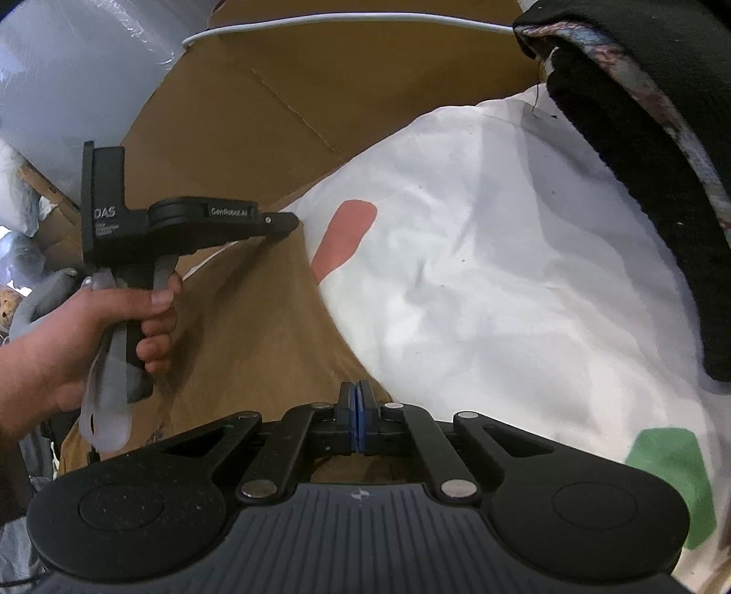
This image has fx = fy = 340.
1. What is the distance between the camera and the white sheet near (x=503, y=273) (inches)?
I'd say 5.7 inches.
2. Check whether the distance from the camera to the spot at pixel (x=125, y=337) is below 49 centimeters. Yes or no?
Yes.
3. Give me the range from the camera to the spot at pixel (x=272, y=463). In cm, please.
Approximately 6.4 centimeters.
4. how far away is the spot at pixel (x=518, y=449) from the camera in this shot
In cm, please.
Approximately 7.4 centimeters.
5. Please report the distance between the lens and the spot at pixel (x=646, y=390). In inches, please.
Roughly 3.3 inches.
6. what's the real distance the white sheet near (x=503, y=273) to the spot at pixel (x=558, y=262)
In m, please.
Close to 0.027 meters.
